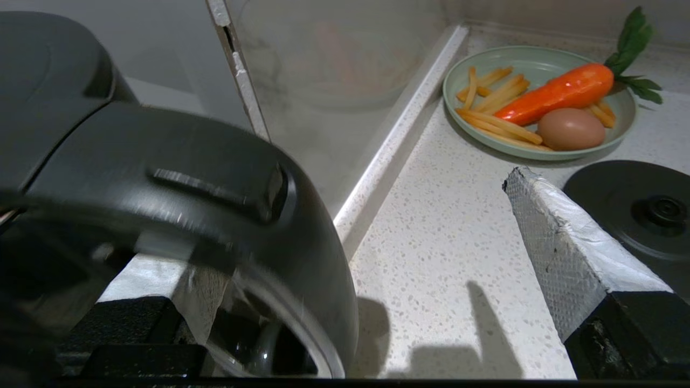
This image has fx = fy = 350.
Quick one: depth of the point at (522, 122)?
0.376 m

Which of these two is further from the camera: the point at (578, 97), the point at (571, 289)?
The point at (578, 97)

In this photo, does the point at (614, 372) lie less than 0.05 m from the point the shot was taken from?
No

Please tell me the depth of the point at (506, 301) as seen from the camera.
0.271 m

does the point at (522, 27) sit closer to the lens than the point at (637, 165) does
No

